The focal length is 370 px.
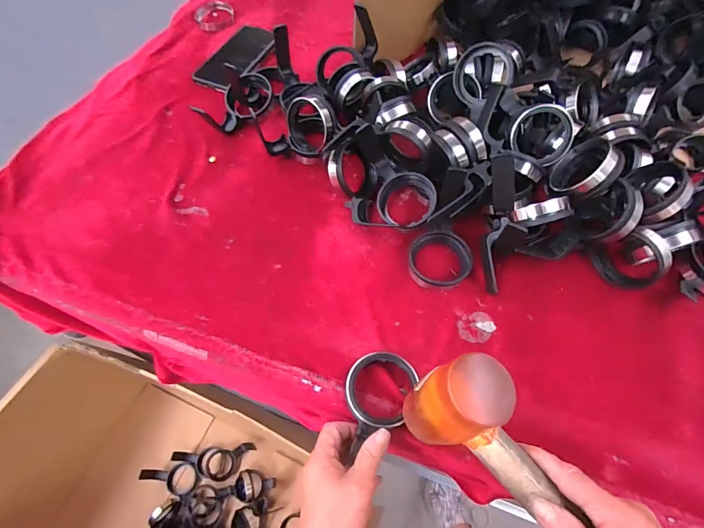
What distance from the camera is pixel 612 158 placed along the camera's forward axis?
0.396 meters

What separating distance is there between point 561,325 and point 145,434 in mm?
1080

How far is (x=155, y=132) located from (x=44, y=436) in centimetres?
72.3

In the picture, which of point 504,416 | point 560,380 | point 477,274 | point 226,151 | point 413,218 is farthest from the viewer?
point 226,151

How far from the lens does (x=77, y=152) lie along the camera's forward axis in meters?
0.491

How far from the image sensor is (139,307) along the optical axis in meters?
0.402

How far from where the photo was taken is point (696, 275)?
430 millimetres

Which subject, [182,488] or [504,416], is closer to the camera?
[504,416]

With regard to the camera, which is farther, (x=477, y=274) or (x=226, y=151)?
(x=226, y=151)

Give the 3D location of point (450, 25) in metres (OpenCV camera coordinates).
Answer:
(0.164, -0.398, 0.621)

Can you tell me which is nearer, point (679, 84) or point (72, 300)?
point (72, 300)

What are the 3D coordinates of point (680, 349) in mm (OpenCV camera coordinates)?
(355, 93, 399)

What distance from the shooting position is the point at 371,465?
31.6 cm

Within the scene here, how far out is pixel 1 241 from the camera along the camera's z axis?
438 millimetres

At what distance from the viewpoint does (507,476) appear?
26.7cm

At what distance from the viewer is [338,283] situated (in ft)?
1.396

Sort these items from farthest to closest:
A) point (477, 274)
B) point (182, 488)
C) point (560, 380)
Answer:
point (182, 488) > point (477, 274) > point (560, 380)

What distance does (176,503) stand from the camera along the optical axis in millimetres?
901

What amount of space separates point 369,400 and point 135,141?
0.469 meters

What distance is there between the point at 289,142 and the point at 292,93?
100mm

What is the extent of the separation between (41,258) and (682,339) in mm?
725

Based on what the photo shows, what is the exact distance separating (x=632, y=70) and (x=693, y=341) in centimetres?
40.9

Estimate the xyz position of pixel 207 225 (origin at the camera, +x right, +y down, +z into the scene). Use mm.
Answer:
(-180, -48, 461)
